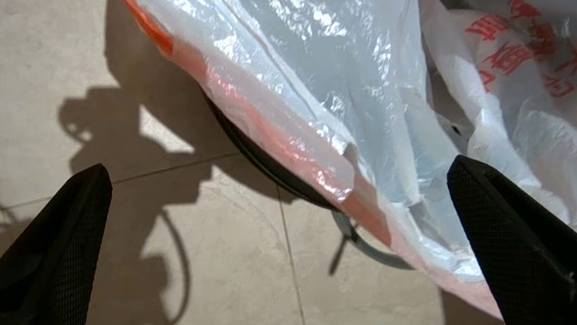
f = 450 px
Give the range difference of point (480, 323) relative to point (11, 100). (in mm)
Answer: Estimated 218 mm.
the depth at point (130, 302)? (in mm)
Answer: 503 mm from the camera.
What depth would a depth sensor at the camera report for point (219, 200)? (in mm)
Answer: About 517 mm from the camera.
